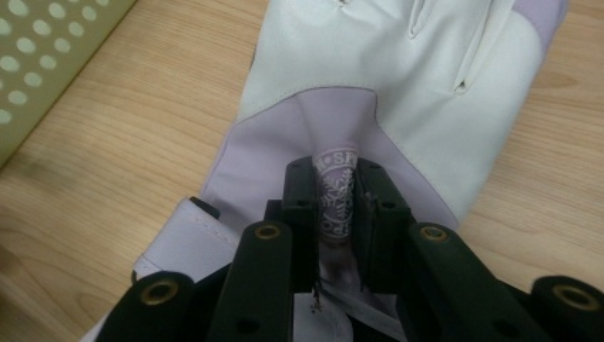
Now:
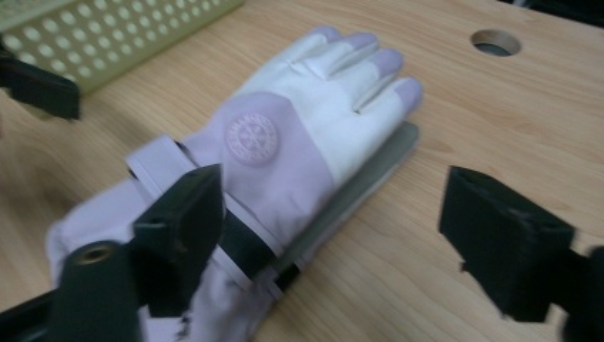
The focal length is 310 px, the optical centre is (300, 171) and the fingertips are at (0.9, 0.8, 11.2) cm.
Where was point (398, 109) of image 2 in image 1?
[533, 53]
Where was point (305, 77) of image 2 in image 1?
[377, 31]
